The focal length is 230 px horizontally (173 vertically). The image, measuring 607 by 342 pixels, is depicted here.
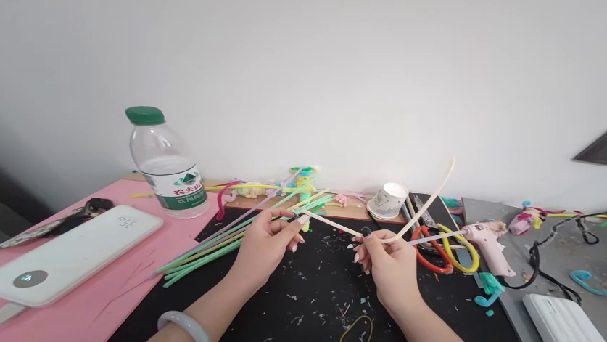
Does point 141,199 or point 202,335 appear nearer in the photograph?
point 202,335

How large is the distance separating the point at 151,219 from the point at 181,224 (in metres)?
0.041

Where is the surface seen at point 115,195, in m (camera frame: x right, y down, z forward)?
(-0.318, 0.057, 0.469)

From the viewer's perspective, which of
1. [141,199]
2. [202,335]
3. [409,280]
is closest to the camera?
[202,335]

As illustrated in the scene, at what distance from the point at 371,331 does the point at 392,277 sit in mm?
95

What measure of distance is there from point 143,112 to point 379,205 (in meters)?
0.384

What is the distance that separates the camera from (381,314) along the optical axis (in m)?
0.269

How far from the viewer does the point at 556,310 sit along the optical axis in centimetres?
23.5

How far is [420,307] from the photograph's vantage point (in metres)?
0.224

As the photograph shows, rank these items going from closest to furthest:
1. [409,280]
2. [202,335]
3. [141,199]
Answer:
1. [202,335]
2. [409,280]
3. [141,199]

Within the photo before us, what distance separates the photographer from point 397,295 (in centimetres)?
23.0

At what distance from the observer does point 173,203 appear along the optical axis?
15.07 inches

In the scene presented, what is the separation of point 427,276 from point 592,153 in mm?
432

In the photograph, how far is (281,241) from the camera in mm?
297

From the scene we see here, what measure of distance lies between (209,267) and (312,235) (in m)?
0.154

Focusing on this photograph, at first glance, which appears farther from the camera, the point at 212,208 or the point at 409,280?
the point at 212,208

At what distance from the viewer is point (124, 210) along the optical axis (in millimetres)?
380

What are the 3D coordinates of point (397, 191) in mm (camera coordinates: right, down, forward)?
(176, 52, 399)

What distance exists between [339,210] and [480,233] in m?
0.260

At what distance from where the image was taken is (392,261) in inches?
9.99

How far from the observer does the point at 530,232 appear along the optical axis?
1.250ft

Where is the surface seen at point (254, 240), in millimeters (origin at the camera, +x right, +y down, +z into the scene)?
(-57, 113, 294)
